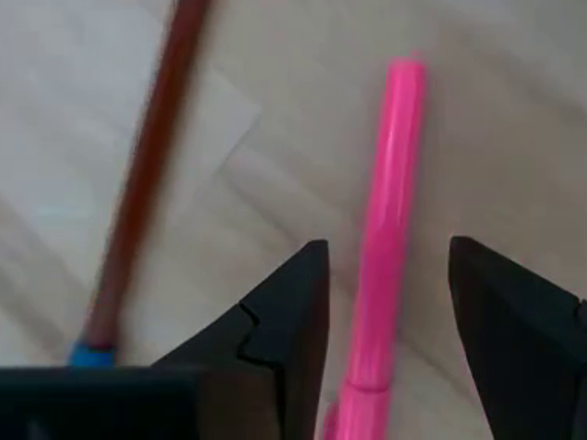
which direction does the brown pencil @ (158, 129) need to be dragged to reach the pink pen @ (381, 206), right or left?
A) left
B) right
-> B
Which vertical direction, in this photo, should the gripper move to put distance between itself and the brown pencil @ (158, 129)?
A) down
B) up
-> A
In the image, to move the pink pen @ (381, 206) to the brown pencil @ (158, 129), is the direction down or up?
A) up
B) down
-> A
